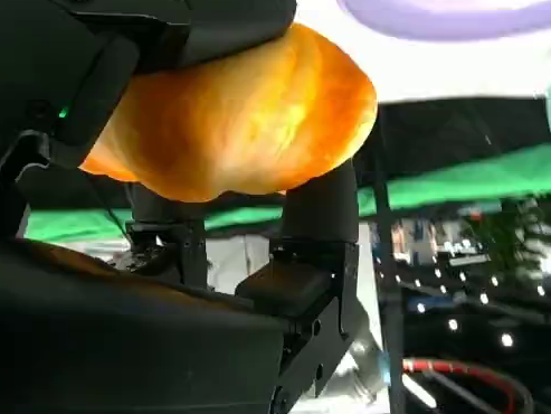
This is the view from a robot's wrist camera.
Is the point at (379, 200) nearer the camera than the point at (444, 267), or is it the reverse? The point at (379, 200) is nearer.
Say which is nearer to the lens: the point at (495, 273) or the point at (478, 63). The point at (478, 63) is in front.
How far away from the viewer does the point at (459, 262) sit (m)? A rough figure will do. Its depth is about 4.6 m.
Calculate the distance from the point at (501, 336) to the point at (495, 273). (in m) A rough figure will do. Straight line: 0.6 m.
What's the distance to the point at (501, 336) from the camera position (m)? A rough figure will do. That's 4.4 m.
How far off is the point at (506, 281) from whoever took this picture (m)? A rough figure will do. Somewhere near 4.5 m.
